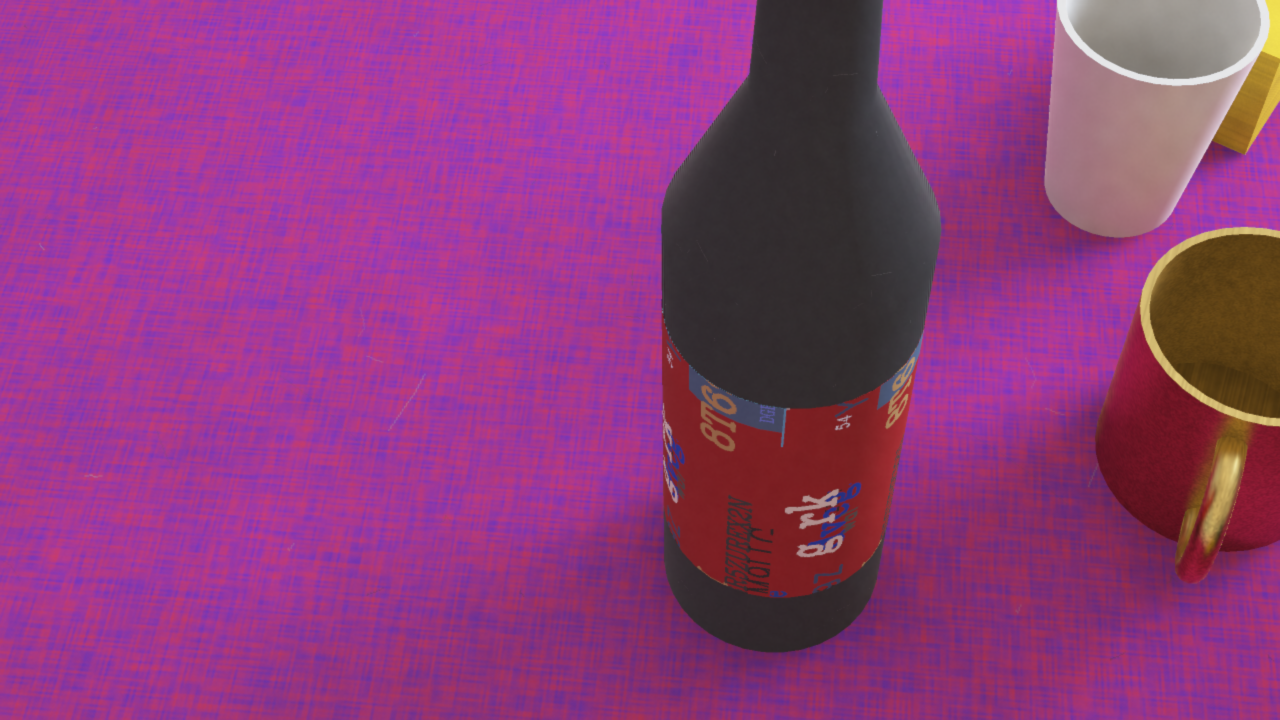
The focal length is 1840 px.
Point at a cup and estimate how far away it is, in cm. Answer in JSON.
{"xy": [1133, 119], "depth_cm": 66.7}
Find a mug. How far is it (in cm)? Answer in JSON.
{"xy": [1186, 429], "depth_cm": 60.5}
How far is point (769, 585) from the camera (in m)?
0.591
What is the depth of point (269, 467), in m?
0.676
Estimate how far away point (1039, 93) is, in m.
0.779
